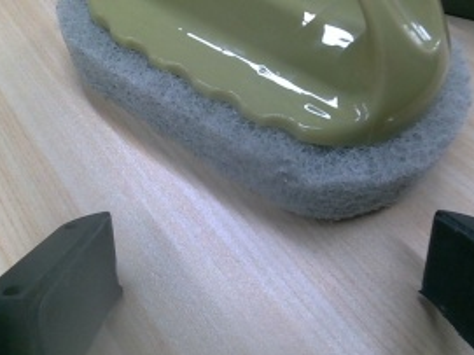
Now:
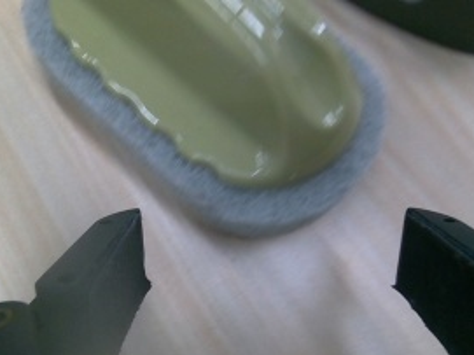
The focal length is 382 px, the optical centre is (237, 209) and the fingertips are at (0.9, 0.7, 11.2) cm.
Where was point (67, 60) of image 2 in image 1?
[106, 45]
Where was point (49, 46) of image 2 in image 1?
[86, 35]
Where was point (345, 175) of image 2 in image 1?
[443, 126]
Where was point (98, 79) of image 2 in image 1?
[143, 57]
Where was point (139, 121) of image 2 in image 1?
[193, 91]
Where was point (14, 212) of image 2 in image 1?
[44, 218]
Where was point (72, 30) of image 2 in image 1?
[112, 14]
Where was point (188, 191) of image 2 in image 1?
[260, 157]
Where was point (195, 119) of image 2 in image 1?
[260, 77]
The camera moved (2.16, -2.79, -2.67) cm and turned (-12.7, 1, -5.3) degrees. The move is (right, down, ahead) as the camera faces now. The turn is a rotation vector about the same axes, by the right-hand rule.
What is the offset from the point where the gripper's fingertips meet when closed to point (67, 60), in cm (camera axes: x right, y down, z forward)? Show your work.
Match in image 1: (106, 45)
Lens distortion: small
With the camera's turn undone = (106, 45) rotated by (12.7, -1, 5.3) degrees = (102, -84)
Shift in y = -84 − 60 = -144 px
Pixels from centre = -84 − 209 = -293 px
Depth = (focal length × move down − pixels from centre × move ahead) ÷ shift = (382 × (-2.79) − (-293) × (-2.67)) ÷ (-144) = (-1065.78 − 782.31) ÷ (-144) = -1848.09 ÷ (-144) = 12.8 cm
Right of the camera = (x − centre x) × depth ÷ focal length = (67 − 237) × 12.8 ÷ 382 = -5.7 cm
Down from the camera = (y − centre y) × depth ÷ focal length = (60 − 209) × 12.8 ÷ 382 = -5.0 cm
From the fingertips = (right, down, depth) − fingertips = (-5.7, -5.0, 12.8) − (0.9, 0.7, 11.2) = (-6.6, -5.7, 1.6) cm
Is that point where the fingertips would close? no
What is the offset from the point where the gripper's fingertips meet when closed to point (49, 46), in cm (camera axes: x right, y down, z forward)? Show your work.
Match in image 1: (86, 35)
Lens distortion: small
With the camera's turn undone = (86, 35) rotated by (12.7, -1, 5.3) degrees = (79, -99)
Shift in y = -99 − 46 = -145 px
Pixels from centre = -99 − 209 = -308 px
Depth = (focal length × move down − pixels from centre × move ahead) ÷ shift = (382 × (-2.79) − (-308) × (-2.67)) ÷ (-145) = (-1065.78 − 822.36) ÷ (-145) = -1888.14 ÷ (-145) = 13.0 cm
Right of the camera = (x − centre x) × depth ÷ focal length = (49 − 237) × 13.0 ÷ 382 = -6.4 cm
Down from the camera = (y − centre y) × depth ÷ focal length = (46 − 209) × 13.0 ÷ 382 = -5.5 cm
From the fingertips = (right, down, depth) − fingertips = (-6.4, -5.5, 13.0) − (0.9, 0.7, 11.2) = (-7.3, -6.2, 1.8) cm
Is that point where the fingertips would close? no
